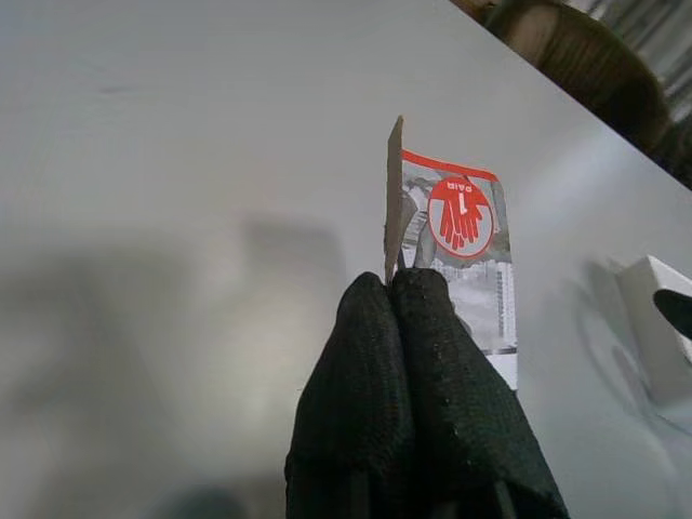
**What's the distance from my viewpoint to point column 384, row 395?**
6.1 cm.

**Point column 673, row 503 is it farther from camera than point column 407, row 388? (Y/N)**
Y.

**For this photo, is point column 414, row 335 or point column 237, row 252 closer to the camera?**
Point column 414, row 335.

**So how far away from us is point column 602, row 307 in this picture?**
36.2 cm.

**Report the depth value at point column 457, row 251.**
13.4 cm.

